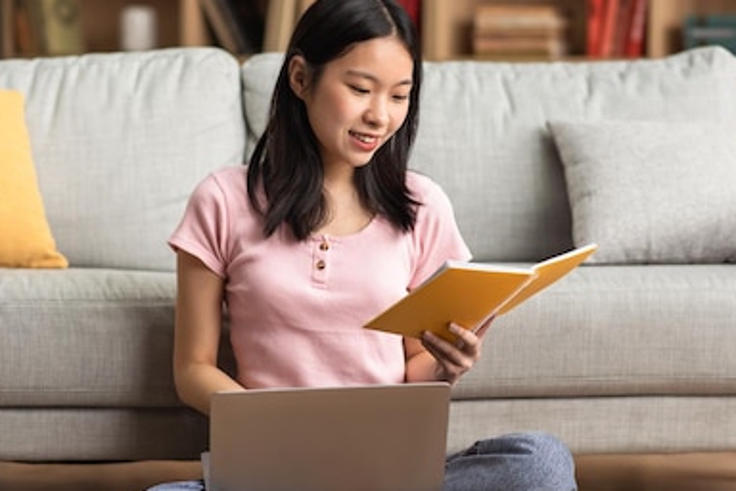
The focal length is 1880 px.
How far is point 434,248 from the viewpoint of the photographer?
105 inches

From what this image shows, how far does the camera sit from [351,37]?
8.20 ft

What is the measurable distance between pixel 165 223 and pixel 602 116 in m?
0.81

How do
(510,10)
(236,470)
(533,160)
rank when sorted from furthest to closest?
(510,10), (533,160), (236,470)

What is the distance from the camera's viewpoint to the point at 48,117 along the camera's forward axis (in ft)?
11.0

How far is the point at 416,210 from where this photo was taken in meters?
2.66

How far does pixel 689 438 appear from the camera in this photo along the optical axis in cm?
288

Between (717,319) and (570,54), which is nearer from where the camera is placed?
(717,319)

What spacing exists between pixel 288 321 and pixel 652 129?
98cm

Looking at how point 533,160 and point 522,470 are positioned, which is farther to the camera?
point 533,160

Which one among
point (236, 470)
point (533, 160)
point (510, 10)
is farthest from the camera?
point (510, 10)

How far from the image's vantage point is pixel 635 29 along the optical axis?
4.95m

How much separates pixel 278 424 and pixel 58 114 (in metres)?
1.17

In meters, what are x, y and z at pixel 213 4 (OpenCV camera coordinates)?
(-0.43, -0.68, 5.29)

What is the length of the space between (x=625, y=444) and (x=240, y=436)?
0.74 metres

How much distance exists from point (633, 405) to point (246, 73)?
102 cm

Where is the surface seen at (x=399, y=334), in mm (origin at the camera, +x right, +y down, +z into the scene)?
(41, 116, 2461)

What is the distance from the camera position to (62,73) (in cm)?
343

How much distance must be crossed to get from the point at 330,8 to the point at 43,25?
9.83 feet

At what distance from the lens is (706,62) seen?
3.51m

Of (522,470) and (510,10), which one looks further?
(510,10)

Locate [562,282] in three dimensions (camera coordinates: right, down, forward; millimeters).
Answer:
(296, 57, 2867)

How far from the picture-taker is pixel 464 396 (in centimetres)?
284
